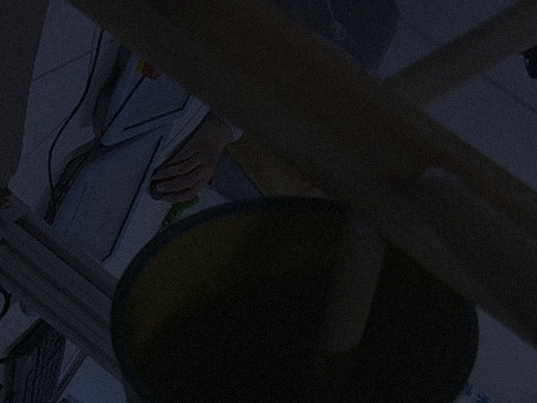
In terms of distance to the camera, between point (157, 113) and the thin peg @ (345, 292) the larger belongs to point (157, 113).
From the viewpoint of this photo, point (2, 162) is 53.7 centimetres away.
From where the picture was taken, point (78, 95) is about 83.8 centimetres away.
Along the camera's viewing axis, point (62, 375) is 160.3 centimetres out.
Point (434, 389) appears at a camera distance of 17.9 centimetres.
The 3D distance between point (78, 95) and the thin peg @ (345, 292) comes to 72.5 centimetres.
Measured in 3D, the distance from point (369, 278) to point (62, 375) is 155.5 centimetres.
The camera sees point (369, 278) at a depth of 16.1 centimetres.
